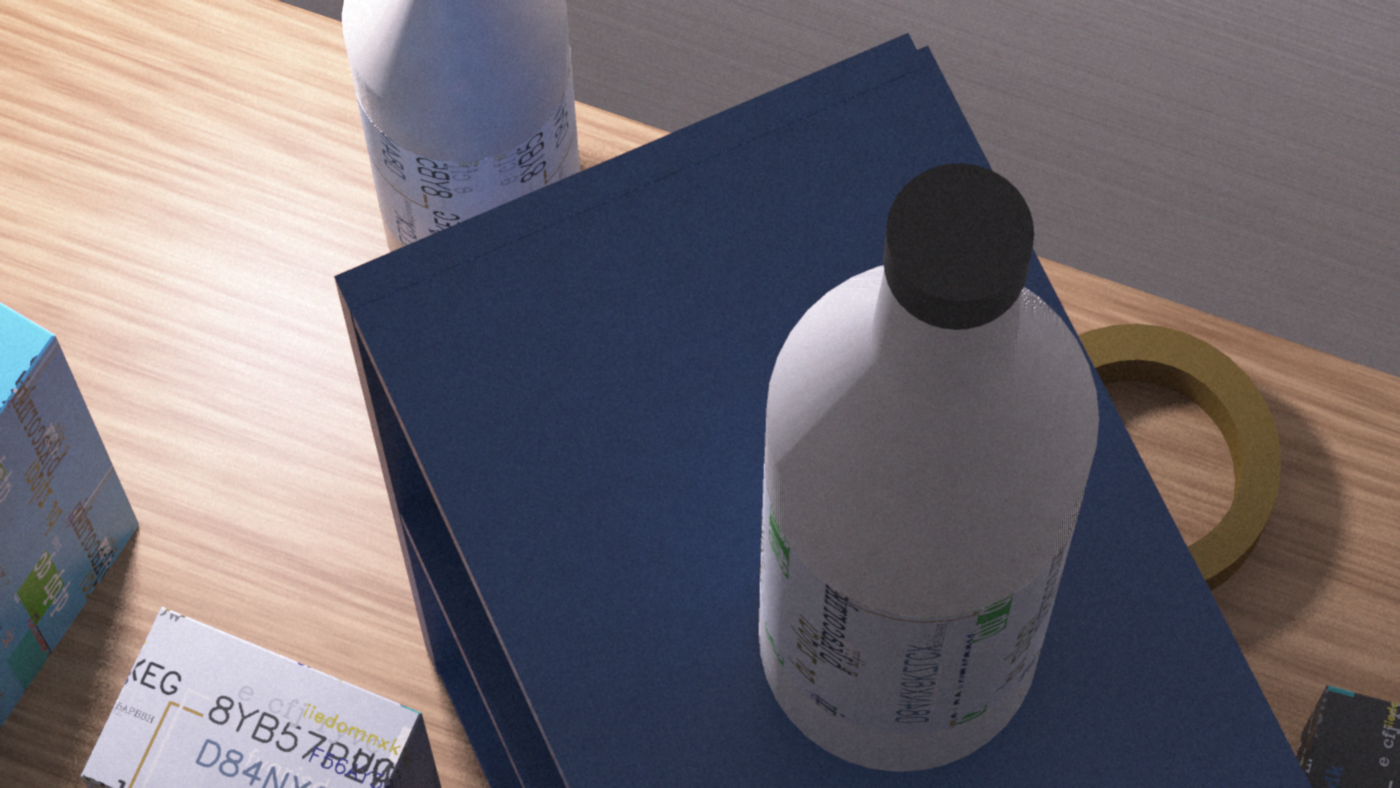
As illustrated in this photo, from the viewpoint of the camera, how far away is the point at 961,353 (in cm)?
87.0

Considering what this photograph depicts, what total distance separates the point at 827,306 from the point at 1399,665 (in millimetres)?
632

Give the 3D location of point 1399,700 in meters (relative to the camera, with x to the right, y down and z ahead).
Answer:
(0.255, 0.112, 1.521)

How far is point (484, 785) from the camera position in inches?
59.53

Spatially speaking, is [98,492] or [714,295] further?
[98,492]

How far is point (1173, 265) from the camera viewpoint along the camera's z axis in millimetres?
2085

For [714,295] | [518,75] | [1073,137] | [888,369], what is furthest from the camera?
[1073,137]

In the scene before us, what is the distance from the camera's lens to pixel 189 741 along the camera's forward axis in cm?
135.8

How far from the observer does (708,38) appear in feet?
6.657

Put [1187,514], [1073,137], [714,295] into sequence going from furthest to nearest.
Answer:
[1073,137] > [1187,514] > [714,295]

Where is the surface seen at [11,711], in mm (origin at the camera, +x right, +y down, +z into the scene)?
(-251, 116, 1521)

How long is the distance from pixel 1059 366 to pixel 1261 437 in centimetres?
61.2

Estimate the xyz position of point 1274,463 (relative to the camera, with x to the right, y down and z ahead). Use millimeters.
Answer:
(210, 25, 1526)

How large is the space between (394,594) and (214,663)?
0.577ft

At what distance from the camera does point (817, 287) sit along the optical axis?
3.811 feet

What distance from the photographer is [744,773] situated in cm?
111.6

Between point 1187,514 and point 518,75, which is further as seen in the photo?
point 1187,514

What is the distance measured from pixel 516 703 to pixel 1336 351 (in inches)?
35.07

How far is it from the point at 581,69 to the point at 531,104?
2.358 feet

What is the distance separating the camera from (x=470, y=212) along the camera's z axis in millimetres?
1474

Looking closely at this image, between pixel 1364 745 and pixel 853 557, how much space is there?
54.6 cm

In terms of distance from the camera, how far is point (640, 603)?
1.132m

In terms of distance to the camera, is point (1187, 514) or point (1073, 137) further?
point (1073, 137)
